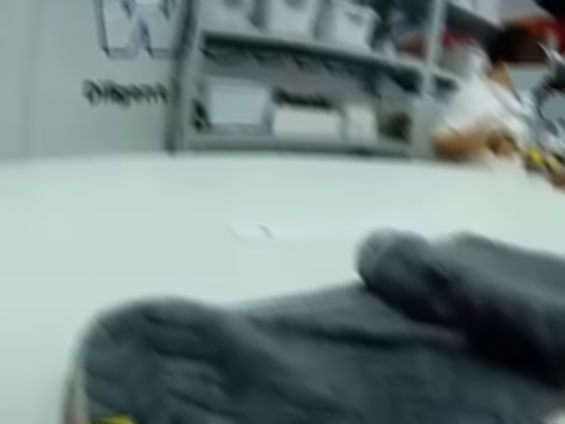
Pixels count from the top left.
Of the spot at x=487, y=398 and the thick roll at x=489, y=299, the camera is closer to the spot at x=487, y=398.
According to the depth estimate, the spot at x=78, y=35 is 208 centimeters from the camera.
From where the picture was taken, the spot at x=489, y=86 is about 140 centimeters away.
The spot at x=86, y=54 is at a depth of 215 centimeters.
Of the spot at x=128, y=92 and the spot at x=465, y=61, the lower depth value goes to the spot at x=128, y=92.
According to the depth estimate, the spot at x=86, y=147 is 231 centimeters from the camera.
